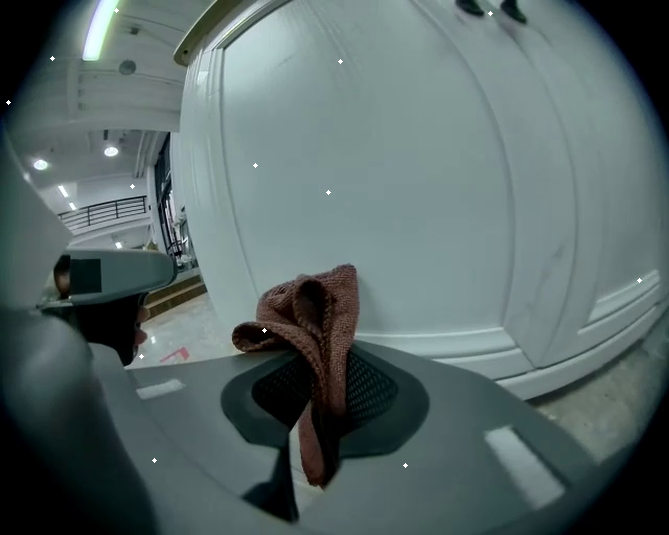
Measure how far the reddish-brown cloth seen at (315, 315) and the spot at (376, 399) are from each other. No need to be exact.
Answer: Approx. 6 cm.
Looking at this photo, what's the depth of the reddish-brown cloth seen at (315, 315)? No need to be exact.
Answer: Approx. 9 cm.
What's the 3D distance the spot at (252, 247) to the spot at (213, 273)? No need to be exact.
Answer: Approx. 8 cm.
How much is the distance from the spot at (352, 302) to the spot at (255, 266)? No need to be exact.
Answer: Approx. 9 cm.
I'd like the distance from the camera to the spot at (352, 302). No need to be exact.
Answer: Approx. 9 cm.
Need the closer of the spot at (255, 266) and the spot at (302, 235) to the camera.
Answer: The spot at (302, 235).
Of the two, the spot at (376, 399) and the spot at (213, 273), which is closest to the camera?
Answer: The spot at (376, 399).
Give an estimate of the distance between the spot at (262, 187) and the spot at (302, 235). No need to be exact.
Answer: Approx. 5 cm.
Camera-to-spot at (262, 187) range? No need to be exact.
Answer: Approx. 10 cm.
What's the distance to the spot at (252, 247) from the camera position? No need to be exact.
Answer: Approx. 12 cm.
